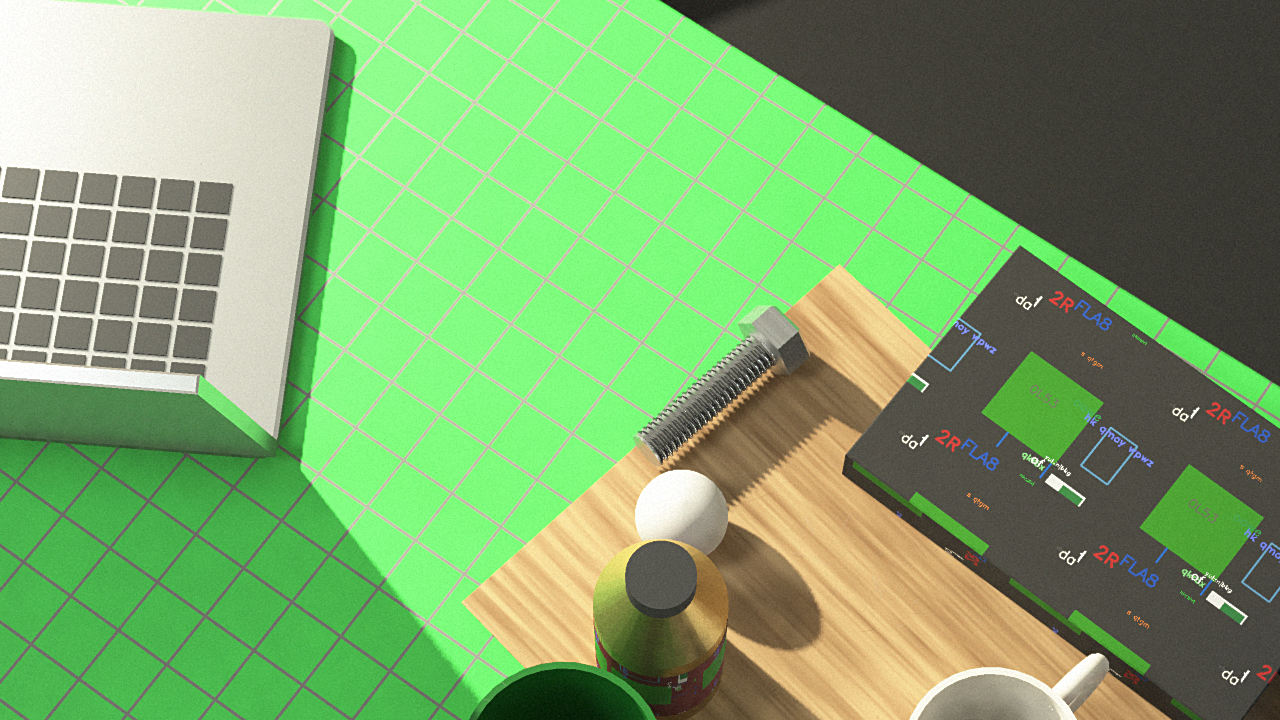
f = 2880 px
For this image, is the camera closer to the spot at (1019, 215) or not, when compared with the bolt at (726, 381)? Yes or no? no
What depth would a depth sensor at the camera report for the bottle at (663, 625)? about 121 cm
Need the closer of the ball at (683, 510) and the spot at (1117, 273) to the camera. the ball at (683, 510)
